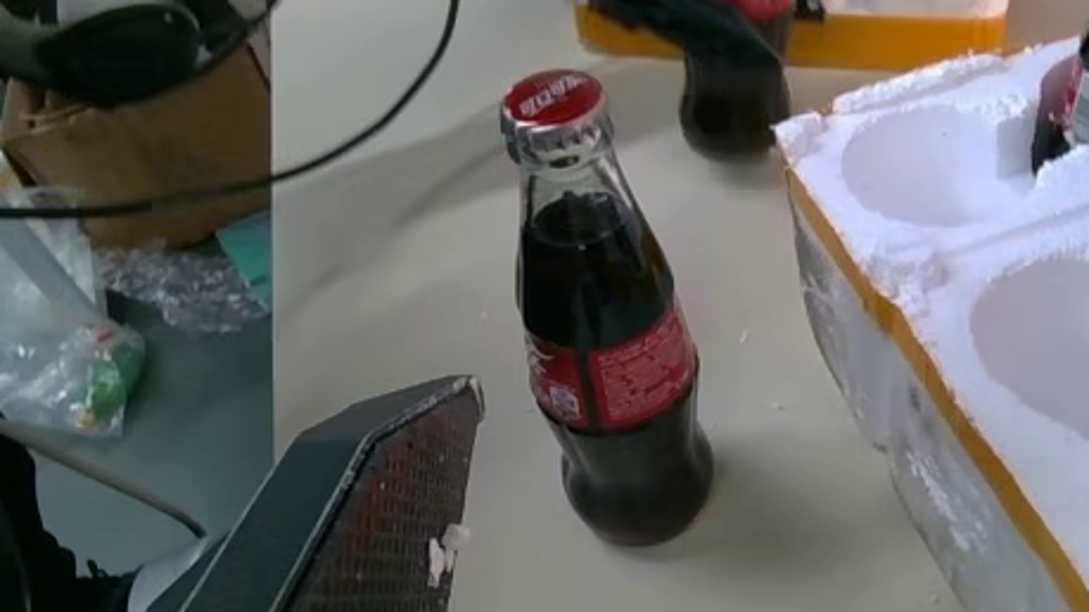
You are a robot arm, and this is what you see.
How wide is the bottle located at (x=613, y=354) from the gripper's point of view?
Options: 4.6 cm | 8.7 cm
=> 4.6 cm
